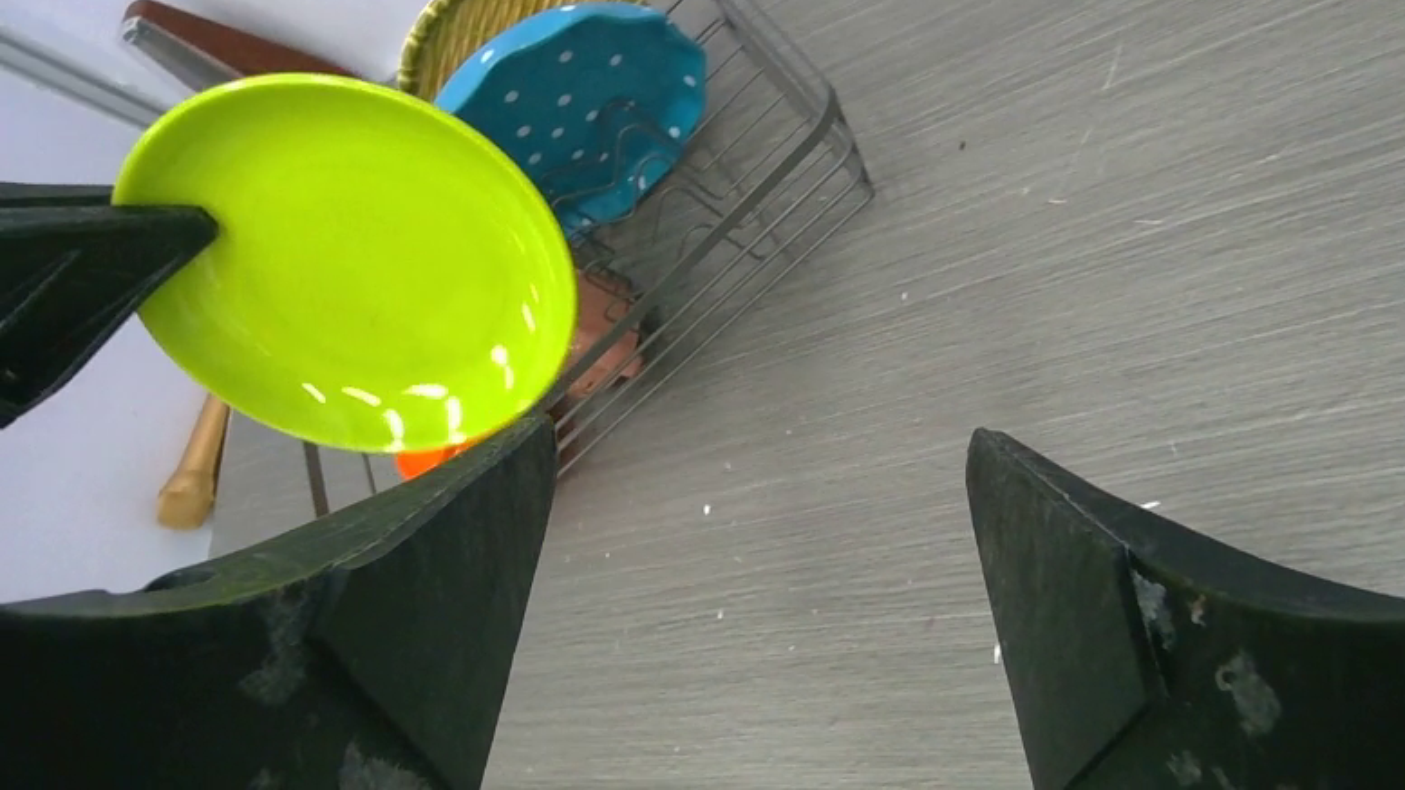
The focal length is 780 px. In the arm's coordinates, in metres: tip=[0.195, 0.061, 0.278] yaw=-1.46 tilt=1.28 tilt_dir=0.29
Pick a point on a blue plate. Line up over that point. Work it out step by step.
Blue plate: pixel (577, 89)
Where the gripper would land: (1060, 559)
Error right in the picture ≈ -0.212 m
Error up in the picture ≈ 0.266 m
Picture right, in the arm's axes = (cos(yaw), sin(yaw)) = (cos(-1.46), sin(-1.46)) = (0.111, -0.994)
Picture up, in the arm's axes = (-sin(yaw), cos(yaw)) = (0.994, 0.111)
Move = error right · picture right + error up · picture up = -0.212 · (0.111, -0.994) + 0.266 · (0.994, 0.111) = (0.241, 0.240) m
New position = tip + move = (0.195, 0.061) + (0.241, 0.240) = (0.436, 0.301) m
Distance to move = √(0.241² + 0.240²) = 0.340 m
Lined up already (within 0.02 m)? 0.340 ≥ 0.02, so no
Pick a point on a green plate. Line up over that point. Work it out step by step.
Green plate: pixel (369, 310)
Where the gripper would land: (1060, 559)
Error right in the picture ≈ -0.189 m
Error up in the picture ≈ 0.080 m
Picture right, in the arm's axes = (cos(yaw), sin(yaw)) = (cos(-1.46), sin(-1.46)) = (0.111, -0.994)
Picture up, in the arm's axes = (-sin(yaw), cos(yaw)) = (0.994, 0.111)
Move = error right · picture right + error up · picture up = -0.189 · (0.111, -0.994) + 0.080 · (0.994, 0.111) = (0.059, 0.197) m
New position = tip + move = (0.195, 0.061) + (0.059, 0.197) = (0.254, 0.258) m
Distance to move = √(0.059² + 0.197²) = 0.206 m
Lined up already (within 0.02 m)? 0.206 ≥ 0.02, so no
